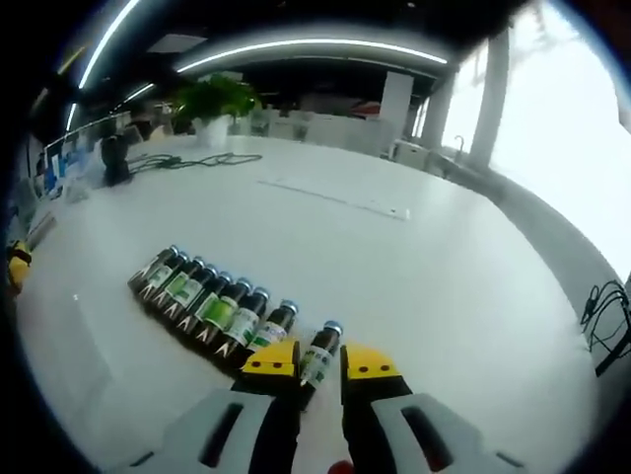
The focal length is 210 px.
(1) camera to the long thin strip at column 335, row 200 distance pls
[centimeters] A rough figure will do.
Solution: 36 cm or so.
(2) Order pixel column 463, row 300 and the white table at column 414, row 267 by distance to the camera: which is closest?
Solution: That's pixel column 463, row 300.
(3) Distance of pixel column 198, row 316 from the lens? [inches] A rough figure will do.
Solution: I'd estimate 5 in.
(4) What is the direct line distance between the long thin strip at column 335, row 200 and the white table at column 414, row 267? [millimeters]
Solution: roughly 186 mm
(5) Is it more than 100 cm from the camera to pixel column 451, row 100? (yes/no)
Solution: Yes
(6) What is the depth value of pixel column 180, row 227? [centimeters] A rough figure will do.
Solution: I'd say 23 cm.
